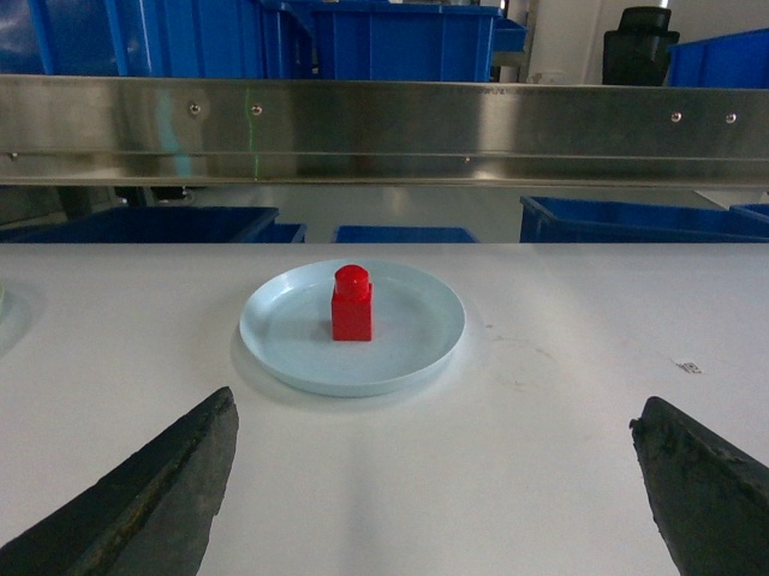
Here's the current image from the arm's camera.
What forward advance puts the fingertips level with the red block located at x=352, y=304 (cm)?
Close to 24.2 cm.
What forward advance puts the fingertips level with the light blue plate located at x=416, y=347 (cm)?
Close to 23.9 cm.
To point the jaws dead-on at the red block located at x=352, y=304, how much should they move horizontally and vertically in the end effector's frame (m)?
The in-plane displacement from the gripper axis to the red block located at x=352, y=304 amounts to 0.042 m to the left and 0.120 m down.
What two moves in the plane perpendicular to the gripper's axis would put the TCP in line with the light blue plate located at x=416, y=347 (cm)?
Go 0.8 cm to the right and 15.8 cm down.
